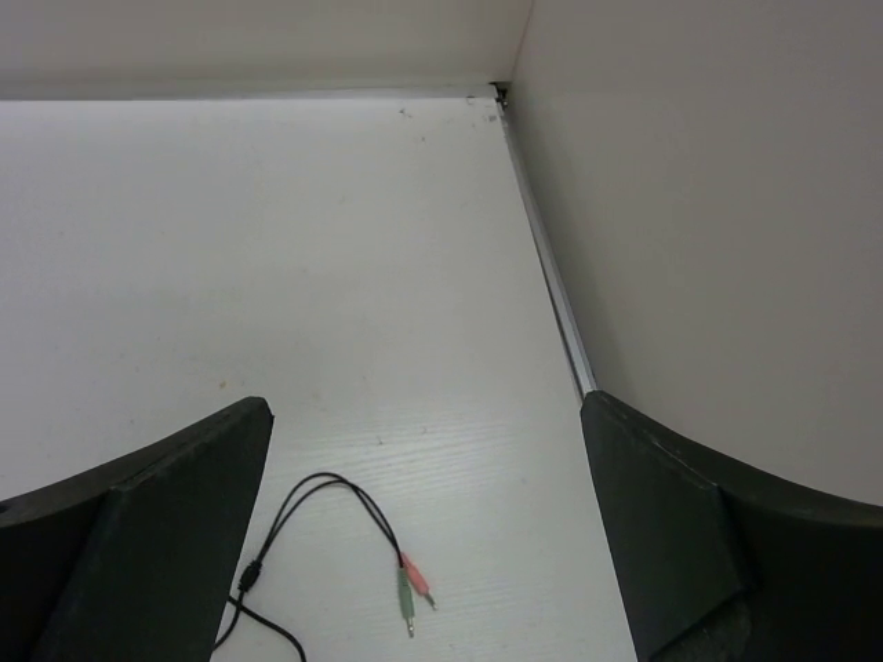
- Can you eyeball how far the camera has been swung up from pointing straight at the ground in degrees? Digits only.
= 27
